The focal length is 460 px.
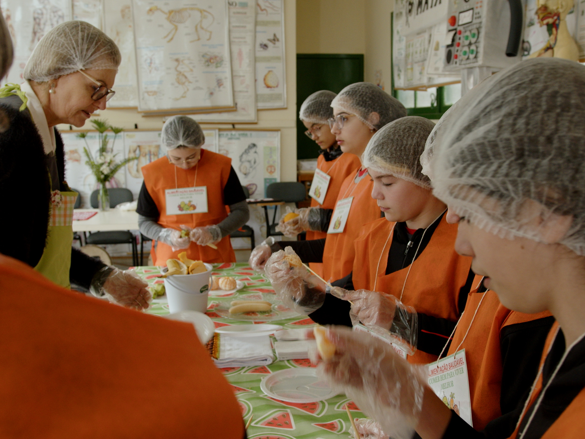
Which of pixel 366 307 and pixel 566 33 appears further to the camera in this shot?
pixel 566 33

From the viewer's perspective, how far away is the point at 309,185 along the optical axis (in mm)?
6976

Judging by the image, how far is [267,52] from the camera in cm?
621

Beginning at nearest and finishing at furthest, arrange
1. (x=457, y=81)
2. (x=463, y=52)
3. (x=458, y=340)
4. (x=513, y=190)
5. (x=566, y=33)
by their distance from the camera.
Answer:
1. (x=513, y=190)
2. (x=458, y=340)
3. (x=566, y=33)
4. (x=463, y=52)
5. (x=457, y=81)

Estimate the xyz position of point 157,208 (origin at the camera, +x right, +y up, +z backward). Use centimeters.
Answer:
(-105, 8, -359)

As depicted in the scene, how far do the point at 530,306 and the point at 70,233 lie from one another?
1636 mm

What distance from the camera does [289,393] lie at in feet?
5.06

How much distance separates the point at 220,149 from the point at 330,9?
11.1 feet

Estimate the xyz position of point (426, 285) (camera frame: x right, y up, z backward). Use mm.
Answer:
(491, -242, -1666)

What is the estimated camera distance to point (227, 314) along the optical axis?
7.64 ft

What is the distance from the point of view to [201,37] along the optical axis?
610 cm

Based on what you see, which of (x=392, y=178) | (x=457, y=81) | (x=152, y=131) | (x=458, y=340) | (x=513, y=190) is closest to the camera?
(x=513, y=190)

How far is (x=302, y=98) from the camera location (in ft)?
26.2

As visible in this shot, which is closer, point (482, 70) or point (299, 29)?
point (482, 70)

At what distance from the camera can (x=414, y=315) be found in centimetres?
157

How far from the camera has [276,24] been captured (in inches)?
243

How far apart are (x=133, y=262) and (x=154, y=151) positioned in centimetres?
152

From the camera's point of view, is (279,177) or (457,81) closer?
(457,81)

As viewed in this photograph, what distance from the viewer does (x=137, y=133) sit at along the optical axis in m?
6.25

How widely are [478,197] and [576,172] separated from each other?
164mm

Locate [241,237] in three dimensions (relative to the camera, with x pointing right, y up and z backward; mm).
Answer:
(-686, -238, -6212)

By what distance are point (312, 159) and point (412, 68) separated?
7.39 feet

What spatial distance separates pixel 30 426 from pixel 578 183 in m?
0.79
